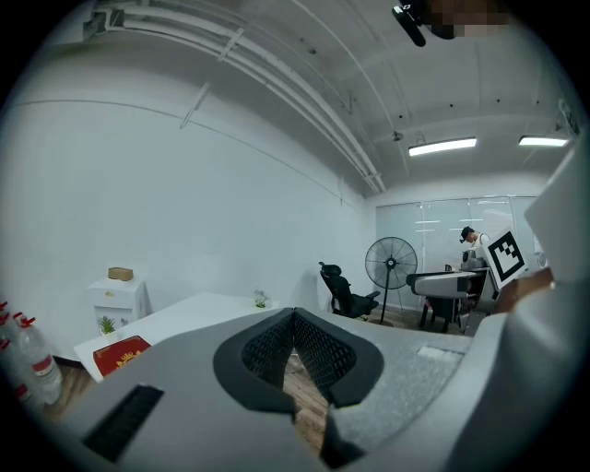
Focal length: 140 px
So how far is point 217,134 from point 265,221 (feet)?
3.3 ft.
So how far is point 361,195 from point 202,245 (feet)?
12.0 ft.
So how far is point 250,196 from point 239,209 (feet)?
0.6 ft.
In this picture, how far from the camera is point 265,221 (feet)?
4.6 ft.
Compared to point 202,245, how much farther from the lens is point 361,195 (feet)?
7.9 ft.
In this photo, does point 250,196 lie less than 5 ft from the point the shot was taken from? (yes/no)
Yes.
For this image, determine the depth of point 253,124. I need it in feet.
4.3 ft.
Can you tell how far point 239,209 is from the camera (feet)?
4.0 ft.
